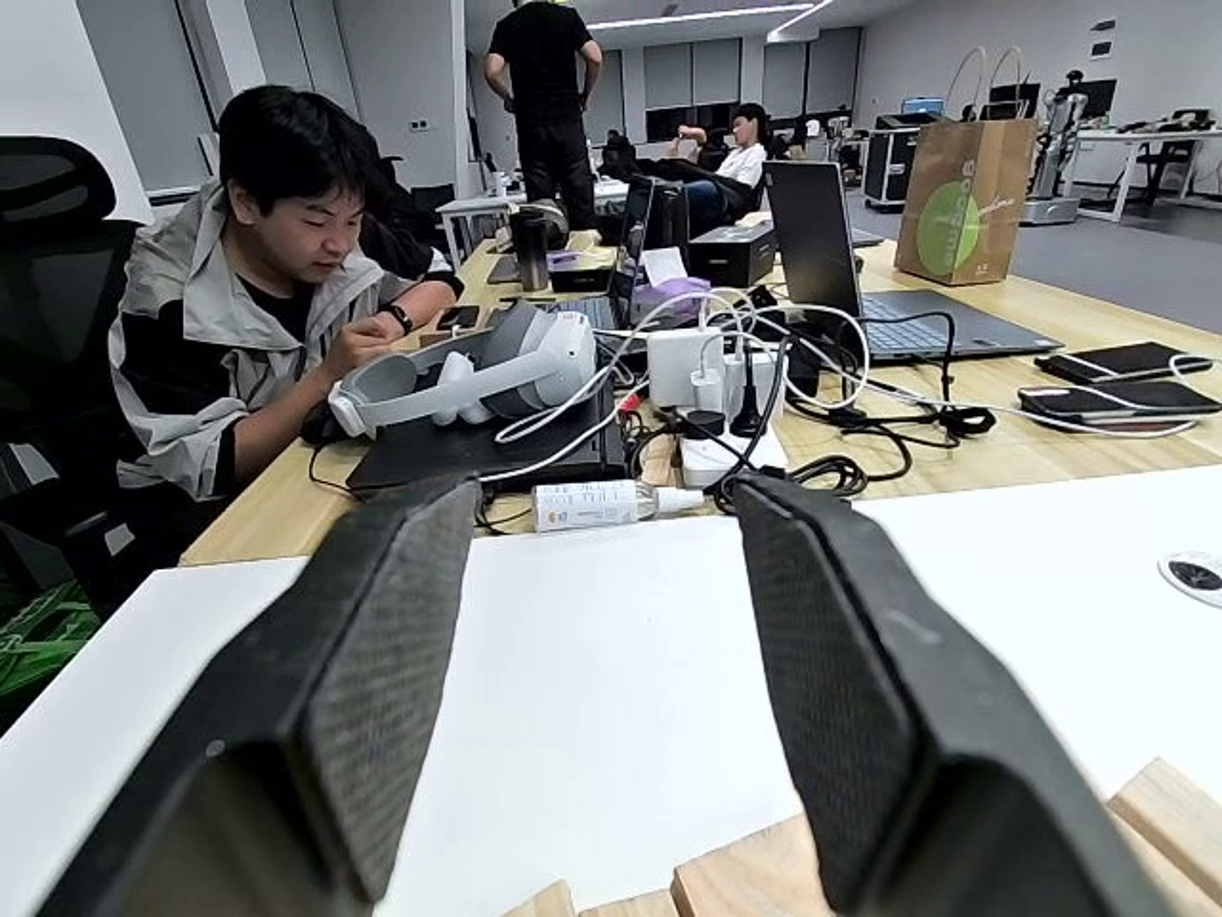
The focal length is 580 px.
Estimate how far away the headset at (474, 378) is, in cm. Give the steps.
Physical span ≈ 27.9 cm
Endpoints: (345, 429), (592, 333)
Span in the image = √((592 − 345)² + (429 − 333)²) = 265 px
Distance = focal length × physical span ÷ span in the image = 580 × 27.9 ÷ 265 = 61.1 cm
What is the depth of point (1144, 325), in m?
0.816
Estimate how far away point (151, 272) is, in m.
0.802
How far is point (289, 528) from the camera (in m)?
0.524
